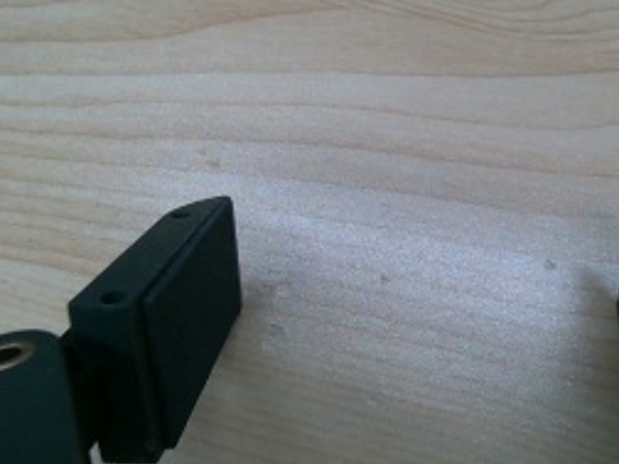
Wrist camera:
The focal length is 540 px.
### Pixel column 519, row 79 is further than pixel column 214, row 396 by how much?
~2.3 centimeters

### At what distance from the camera does pixel column 97, row 212 appear?
~12.2 centimeters

### Report the depth value at pixel column 605, row 94.
~12.2 centimeters

### camera to pixel column 82, row 116 distance pls
~13.3 centimeters

### Between pixel column 214, row 396 and pixel column 97, row 212, what's the distance?
~4.8 centimeters

### 21 centimeters — is pixel column 571, row 60 closer than that to the camera? Return a boolean.
true

### i need the depth for pixel column 413, row 133
~12.2 centimeters

### How long would a straight line from pixel column 605, row 94 to pixel column 413, row 133 be?
~5.0 centimeters

